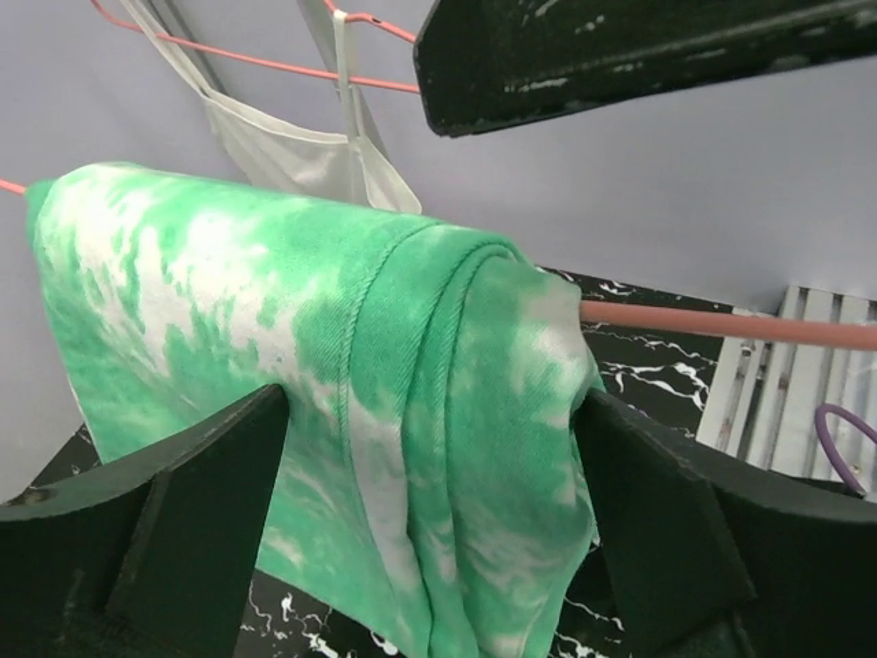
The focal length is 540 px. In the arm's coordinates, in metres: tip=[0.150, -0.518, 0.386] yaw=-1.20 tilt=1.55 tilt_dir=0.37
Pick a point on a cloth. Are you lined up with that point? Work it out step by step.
Cloth: at (430, 359)
Where the gripper would land if lowered straight down: (433, 403)
Error right in the picture ≈ 0.008 m
Error up in the picture ≈ -0.008 m, ignoring height (the point only appears above the landing spot because of the viewpoint)
Picture right, in the arm's axes = (cos(yaw), sin(yaw)) = (cos(-1.20), sin(-1.20)) = (0.362, -0.932)
Picture up, in the arm's axes = (-sin(yaw), cos(yaw)) = (0.932, 0.362)
Move = error right × picture right + error up × picture up = 0.008 × (0.362, -0.932) + (-0.008) × (0.932, 0.362) = (-0.005, -0.010) m
Target = tip + move = (0.150, -0.518) + (-0.005, -0.010) = (0.145, -0.528) m
Length of the move = √((-0.005)² + (-0.010)²) = 0.011 m
Lined up (within 0.02 m)? 0.011 < 0.02, so yes
